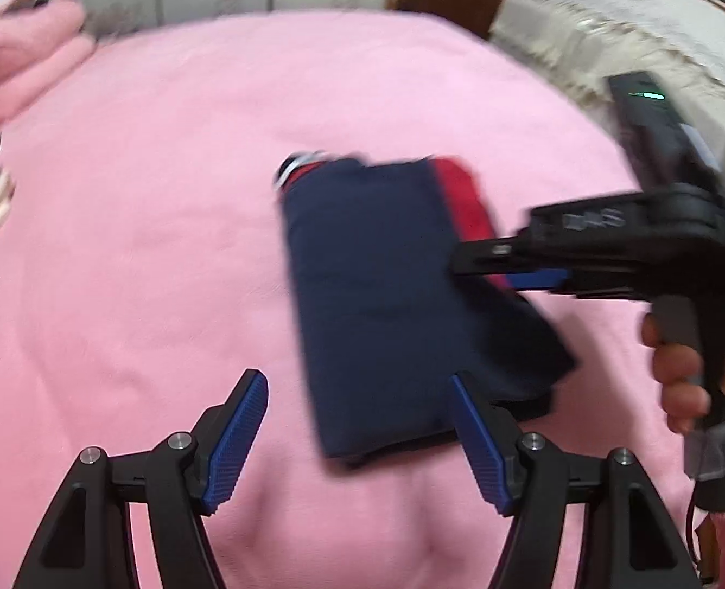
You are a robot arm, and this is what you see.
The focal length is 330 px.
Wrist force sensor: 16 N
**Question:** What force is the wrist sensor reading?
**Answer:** The wrist force sensor reads 16 N.

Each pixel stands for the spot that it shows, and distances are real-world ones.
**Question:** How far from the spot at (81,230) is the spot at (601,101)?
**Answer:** Around 176.5 centimeters

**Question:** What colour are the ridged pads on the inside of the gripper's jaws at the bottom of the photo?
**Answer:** The ridged pads are blue.

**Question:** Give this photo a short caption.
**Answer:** Folded garment on a bed

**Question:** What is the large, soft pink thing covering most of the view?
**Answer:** It is a pink blanket or bedspread.

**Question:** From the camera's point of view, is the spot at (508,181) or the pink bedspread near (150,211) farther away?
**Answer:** The spot at (508,181)

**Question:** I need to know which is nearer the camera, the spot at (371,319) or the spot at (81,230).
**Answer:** The spot at (371,319)

